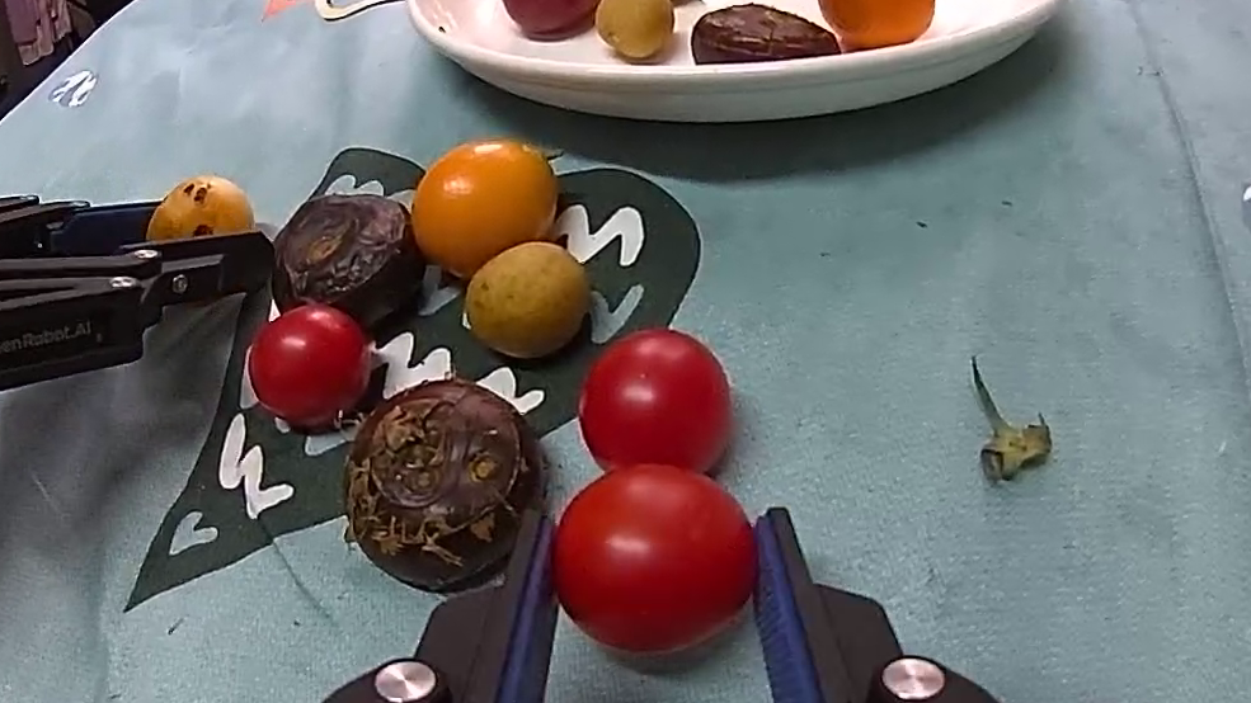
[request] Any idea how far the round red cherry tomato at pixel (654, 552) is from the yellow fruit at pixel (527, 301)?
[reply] Around 7.7 cm
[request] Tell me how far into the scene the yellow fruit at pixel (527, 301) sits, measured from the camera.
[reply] Around 16.8 cm
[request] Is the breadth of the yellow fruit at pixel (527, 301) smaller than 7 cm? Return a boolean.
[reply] True
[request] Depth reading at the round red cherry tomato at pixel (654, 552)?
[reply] Around 10.7 cm
